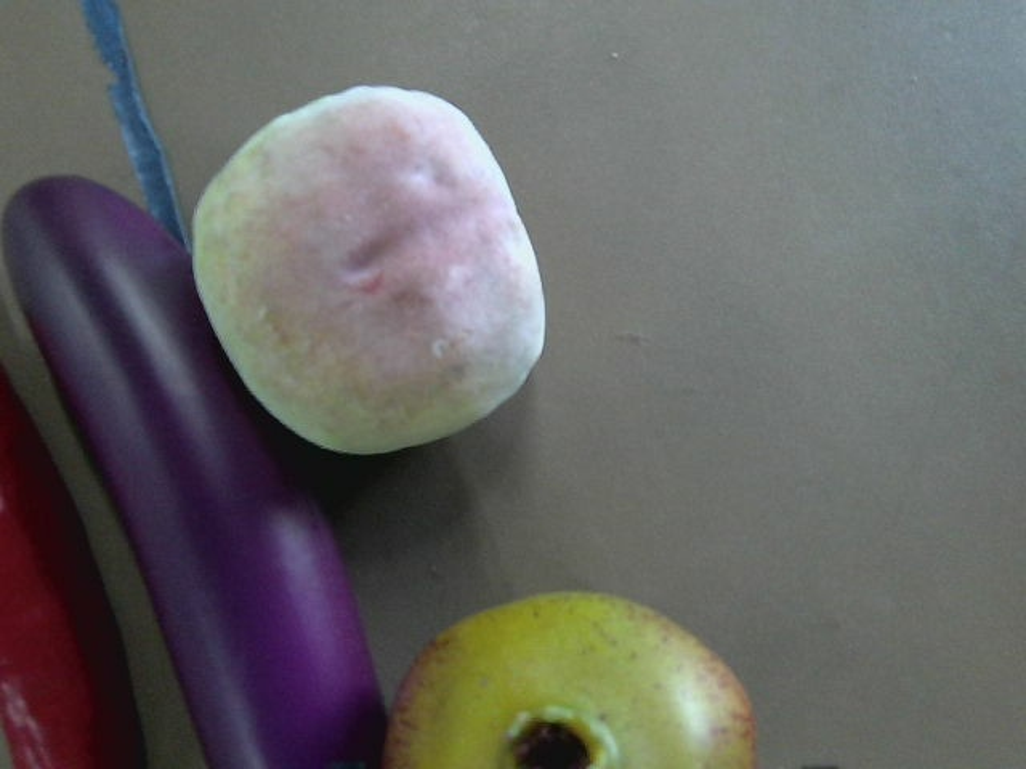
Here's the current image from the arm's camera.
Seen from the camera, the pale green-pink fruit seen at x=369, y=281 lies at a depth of five inches.
